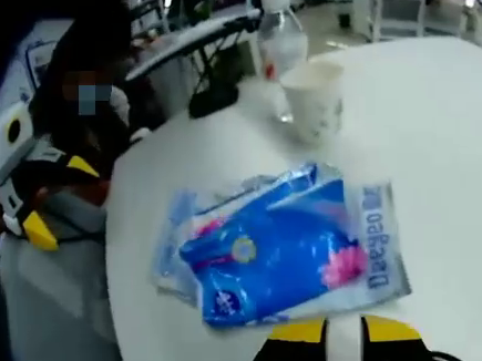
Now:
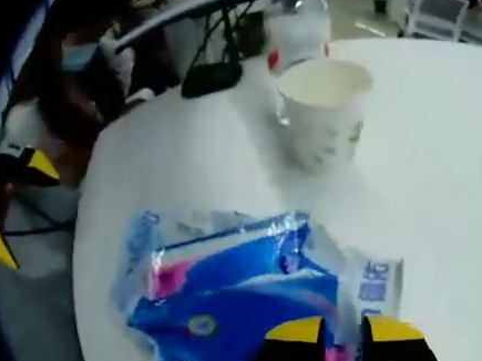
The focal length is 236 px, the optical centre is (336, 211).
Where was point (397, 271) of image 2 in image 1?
[387, 190]
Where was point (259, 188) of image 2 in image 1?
[274, 163]
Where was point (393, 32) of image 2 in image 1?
[362, 42]
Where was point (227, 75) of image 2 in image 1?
[225, 96]
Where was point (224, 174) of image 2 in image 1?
[243, 160]
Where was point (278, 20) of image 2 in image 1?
[269, 42]
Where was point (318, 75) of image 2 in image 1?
[305, 73]
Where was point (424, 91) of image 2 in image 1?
[391, 80]
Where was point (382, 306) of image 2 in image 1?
[381, 211]
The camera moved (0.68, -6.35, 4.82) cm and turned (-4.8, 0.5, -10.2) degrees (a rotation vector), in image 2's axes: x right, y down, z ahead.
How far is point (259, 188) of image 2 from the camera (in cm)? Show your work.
Match in image 1: (274, 163)
Lens distortion: small
Corrected for the turn = (274, 163) rotated by (4.8, -0.5, 10.2) degrees = (282, 131)
Disparity in y = 131 - 188 = -57 px
Pixels from centre = 131 - 211 = -80 px
Depth = (focal length · move down - pixels from centre · move ahead) / disparity = (236 · (-6.35) - (-80) · 4.82) / (-57) = (-1498.6 - (-385.6)) / (-57) = -1113 / (-57) = 19.5 cm
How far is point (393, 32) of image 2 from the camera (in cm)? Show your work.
Match in image 1: (362, 42)
Lens distortion: too large to triangulate
Depth ≈ 250.6 cm
